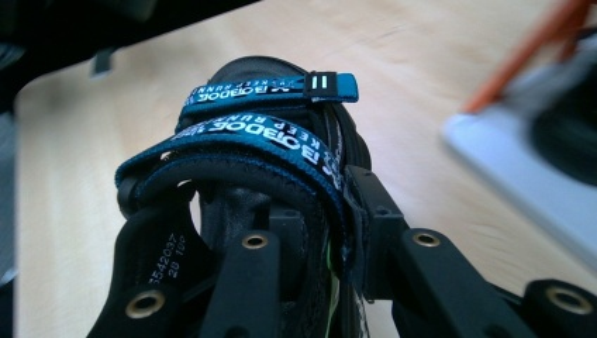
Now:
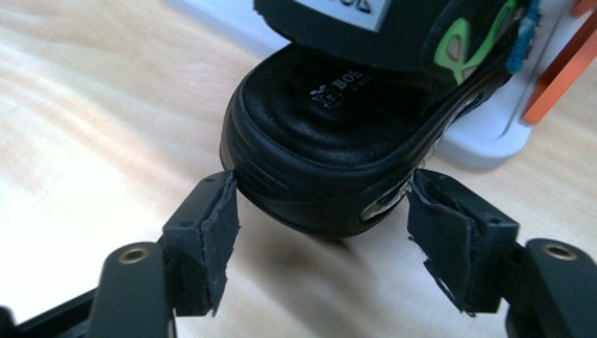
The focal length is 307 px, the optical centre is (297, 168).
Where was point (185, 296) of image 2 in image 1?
on the gripper
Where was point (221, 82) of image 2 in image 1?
[514, 257]
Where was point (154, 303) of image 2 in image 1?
on the gripper
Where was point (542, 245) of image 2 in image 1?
on the gripper
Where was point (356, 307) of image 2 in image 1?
out of view
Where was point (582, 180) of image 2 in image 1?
out of view
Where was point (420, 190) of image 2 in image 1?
on the gripper
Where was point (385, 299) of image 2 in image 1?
out of view
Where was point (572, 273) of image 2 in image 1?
on the gripper
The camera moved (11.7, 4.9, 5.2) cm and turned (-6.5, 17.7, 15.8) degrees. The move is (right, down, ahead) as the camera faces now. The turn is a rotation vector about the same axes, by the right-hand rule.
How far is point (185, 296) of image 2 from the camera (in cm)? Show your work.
In image 1: it moves with the camera, so can't triangulate
Estimated depth: about 6.6 cm
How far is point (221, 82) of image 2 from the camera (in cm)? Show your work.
In image 1: (514, 257)
Lens distortion: small
With the camera's turn undone = (514, 257) rotated by (6.5, -17.7, -15.8) degrees = (401, 170)
Disparity in x = 401 - 221 = 180 px
Pixels from centre = 401 - 297 = 104 px
Depth = (focal length * move right - pixels from centre * move ahead) / disparity = (307 * 11.7 - 104 * 5.2) / 180 = (3591.9 - 540.8) / 180 = 3051.1 / 180 = 17.0 cm
